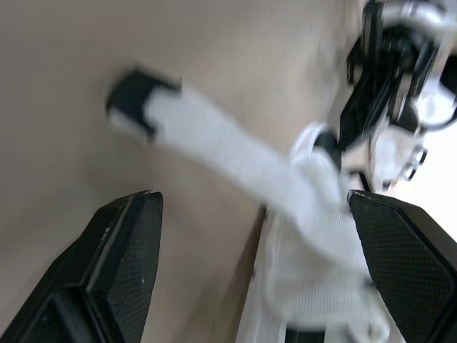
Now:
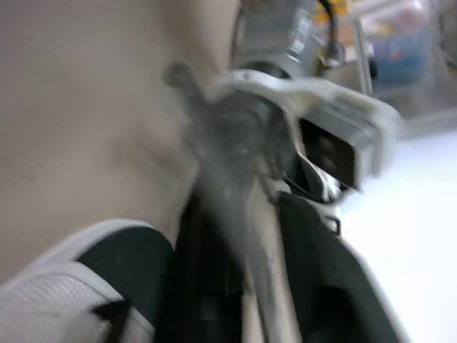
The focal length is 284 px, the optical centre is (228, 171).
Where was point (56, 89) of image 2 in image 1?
[302, 24]
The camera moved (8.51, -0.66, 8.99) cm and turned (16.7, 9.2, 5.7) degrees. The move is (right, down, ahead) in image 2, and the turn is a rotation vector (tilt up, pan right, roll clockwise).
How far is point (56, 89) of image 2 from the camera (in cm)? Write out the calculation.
In image 1: (302, 24)
Lens distortion: small
With the camera's turn undone = (302, 24) rotated by (-16.7, -9.2, -5.7) degrees = (241, 116)
Parallax in x = 241 - 56 = 185 px
Pixels from centre = 241 - 228 = 13 px
Depth = (focal length * move right - pixels from centre * move ahead) / parallax = (284 * 8.51 - 13 * 8.99) / 185 = (2416.84 - 116.87) / 185 = 2299.97 / 185 = 12.4 cm
